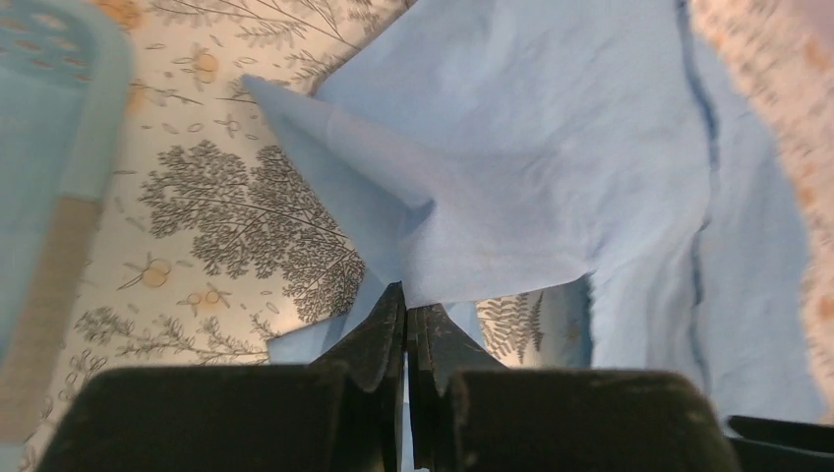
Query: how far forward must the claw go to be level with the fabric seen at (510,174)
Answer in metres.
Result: around 0.166 m
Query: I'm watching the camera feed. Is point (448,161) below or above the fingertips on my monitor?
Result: above
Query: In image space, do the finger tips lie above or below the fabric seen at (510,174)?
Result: below
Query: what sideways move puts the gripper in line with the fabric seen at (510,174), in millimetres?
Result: right by 72 mm
